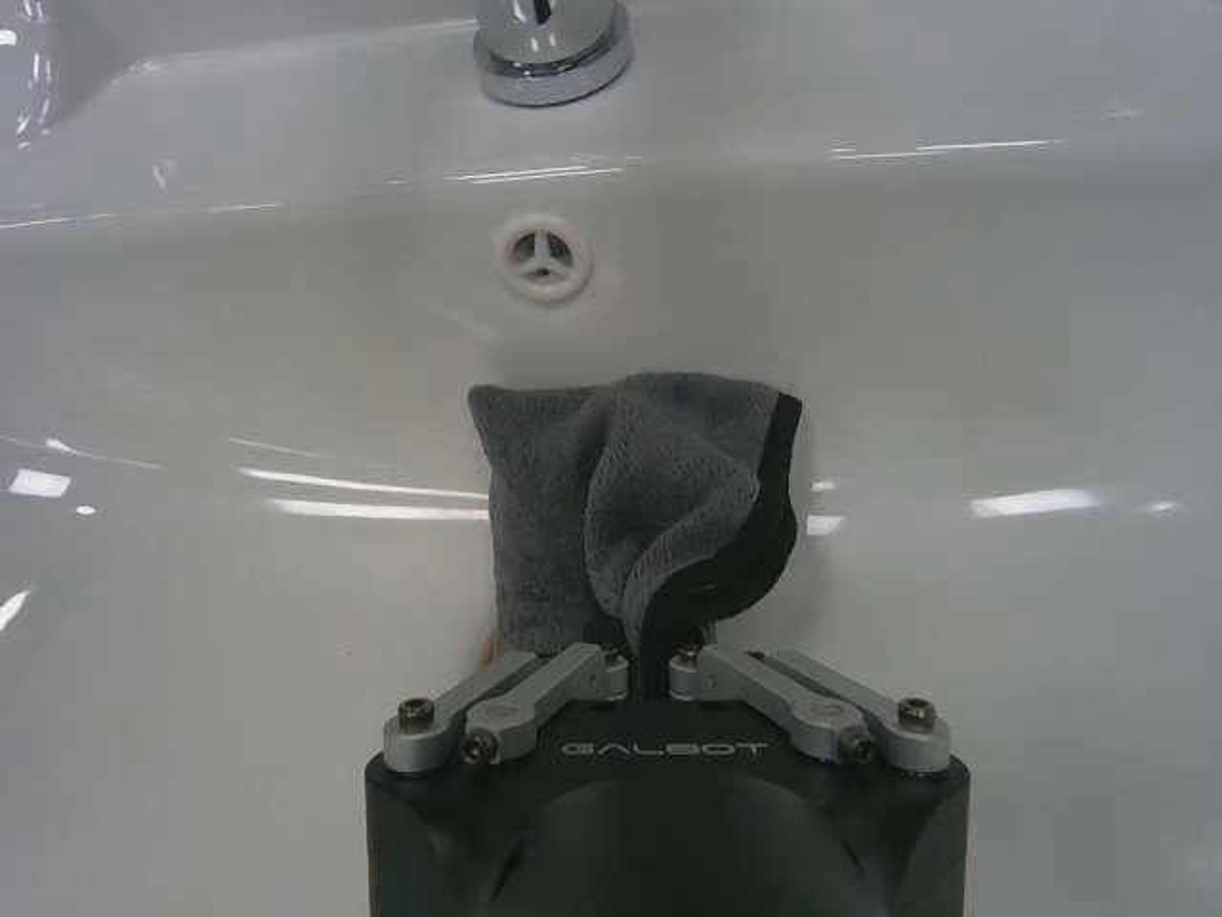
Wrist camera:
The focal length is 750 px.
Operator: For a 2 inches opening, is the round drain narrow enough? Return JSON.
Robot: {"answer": true}
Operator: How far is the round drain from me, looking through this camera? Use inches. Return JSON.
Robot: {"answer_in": 8.3}
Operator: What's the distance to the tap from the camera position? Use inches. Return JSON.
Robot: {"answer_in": 8.2}
